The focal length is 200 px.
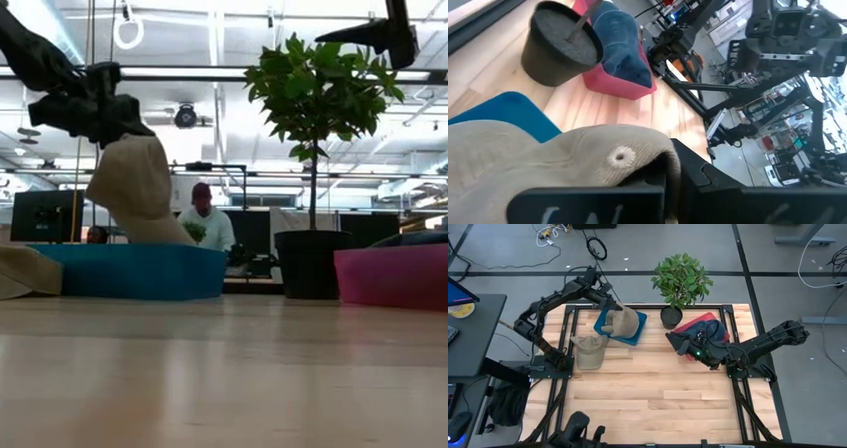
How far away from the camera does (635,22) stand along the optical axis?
20.24 inches

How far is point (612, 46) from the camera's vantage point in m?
0.450

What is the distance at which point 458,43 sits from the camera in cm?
26.7

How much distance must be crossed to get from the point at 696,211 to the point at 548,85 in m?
0.364

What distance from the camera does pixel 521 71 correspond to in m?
0.334

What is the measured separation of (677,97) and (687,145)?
217 millimetres

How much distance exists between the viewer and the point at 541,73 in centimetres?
33.1

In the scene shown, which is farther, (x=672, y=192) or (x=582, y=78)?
(x=582, y=78)

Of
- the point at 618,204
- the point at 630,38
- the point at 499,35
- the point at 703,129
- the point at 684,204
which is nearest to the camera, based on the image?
the point at 618,204

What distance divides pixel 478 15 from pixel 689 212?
40.0 centimetres

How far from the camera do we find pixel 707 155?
77.6 cm

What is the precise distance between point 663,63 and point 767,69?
442mm

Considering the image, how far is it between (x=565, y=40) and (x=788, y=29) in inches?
15.83

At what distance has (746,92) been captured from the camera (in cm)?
81.0

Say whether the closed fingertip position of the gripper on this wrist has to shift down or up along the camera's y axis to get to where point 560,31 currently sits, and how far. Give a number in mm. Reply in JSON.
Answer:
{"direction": "up", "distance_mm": 149}

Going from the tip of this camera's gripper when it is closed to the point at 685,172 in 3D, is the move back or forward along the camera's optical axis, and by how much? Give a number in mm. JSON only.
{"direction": "back", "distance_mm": 40}

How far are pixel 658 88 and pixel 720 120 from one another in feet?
1.145

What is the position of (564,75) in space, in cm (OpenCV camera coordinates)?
(-14.1, -6.4, 33.5)

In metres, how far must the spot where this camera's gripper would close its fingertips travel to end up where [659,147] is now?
0.034

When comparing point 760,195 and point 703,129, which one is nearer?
point 760,195

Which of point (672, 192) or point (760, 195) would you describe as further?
point (672, 192)

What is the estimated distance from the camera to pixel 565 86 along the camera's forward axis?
0.392 m

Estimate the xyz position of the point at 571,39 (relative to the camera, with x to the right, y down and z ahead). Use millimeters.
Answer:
(-127, -122, 328)

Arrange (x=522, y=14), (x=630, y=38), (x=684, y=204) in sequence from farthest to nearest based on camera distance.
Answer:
(x=630, y=38), (x=522, y=14), (x=684, y=204)

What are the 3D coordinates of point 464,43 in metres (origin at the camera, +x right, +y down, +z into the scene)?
(-0.259, -0.100, 0.281)

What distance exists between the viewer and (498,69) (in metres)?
0.305

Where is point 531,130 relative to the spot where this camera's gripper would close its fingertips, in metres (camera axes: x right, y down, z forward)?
(-0.172, 0.004, 0.165)
